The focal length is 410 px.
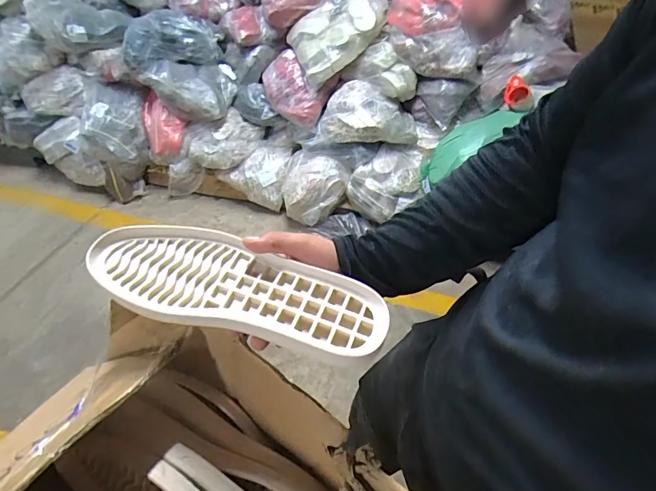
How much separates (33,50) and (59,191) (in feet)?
1.817

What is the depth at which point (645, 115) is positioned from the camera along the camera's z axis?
0.205 meters

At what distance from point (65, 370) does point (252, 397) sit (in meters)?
1.173

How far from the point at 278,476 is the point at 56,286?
1.457 meters

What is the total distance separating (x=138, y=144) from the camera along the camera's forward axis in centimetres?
165.7

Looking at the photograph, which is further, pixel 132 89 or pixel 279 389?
pixel 132 89

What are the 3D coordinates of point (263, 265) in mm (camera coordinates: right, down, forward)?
(-63, 19, 397)

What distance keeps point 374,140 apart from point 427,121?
265 millimetres

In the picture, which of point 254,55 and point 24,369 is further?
point 254,55

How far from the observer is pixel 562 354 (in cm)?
22.5

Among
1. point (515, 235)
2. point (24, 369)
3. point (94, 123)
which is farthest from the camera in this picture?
point (94, 123)

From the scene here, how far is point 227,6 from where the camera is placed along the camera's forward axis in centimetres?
161.4

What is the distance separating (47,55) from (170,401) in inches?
66.75

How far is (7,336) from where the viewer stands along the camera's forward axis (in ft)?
4.472

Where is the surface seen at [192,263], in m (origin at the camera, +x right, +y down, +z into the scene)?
(-0.133, 0.018, 0.397)

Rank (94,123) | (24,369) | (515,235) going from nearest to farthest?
(515,235)
(24,369)
(94,123)

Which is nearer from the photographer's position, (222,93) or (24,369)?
(24,369)

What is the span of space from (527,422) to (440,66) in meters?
1.572

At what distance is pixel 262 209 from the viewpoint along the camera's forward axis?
1.747 metres

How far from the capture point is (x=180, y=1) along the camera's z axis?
5.084ft

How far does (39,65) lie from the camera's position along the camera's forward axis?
1581mm

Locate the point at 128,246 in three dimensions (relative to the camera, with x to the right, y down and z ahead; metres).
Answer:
(-0.197, 0.001, 0.402)

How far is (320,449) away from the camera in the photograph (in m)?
0.404
